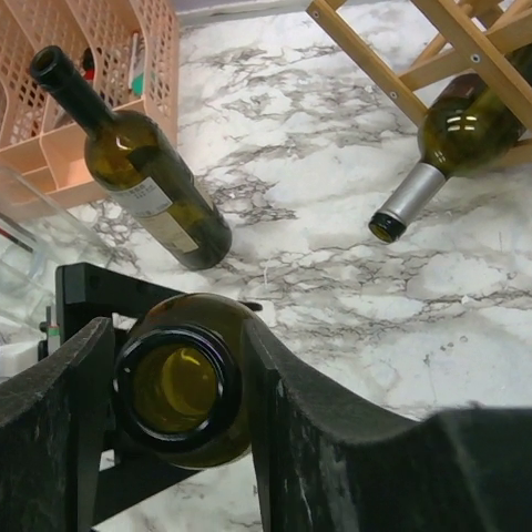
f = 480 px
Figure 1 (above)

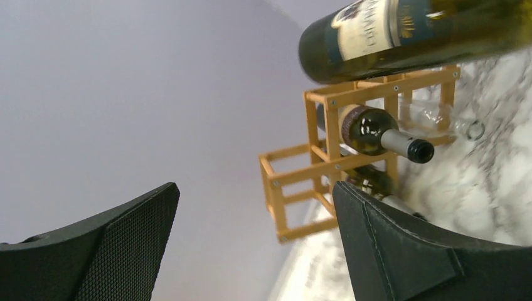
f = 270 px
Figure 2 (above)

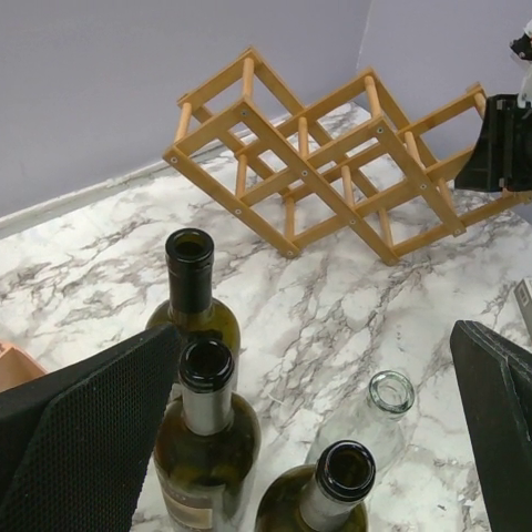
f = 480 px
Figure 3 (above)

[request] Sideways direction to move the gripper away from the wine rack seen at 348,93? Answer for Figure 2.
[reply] left
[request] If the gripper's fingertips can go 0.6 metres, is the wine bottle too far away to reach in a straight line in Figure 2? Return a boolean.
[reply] false
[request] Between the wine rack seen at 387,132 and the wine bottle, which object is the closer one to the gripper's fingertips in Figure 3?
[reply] wine bottle
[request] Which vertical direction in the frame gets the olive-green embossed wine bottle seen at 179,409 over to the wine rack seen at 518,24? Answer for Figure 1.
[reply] up
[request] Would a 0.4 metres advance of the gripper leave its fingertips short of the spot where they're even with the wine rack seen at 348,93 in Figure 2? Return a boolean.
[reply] false
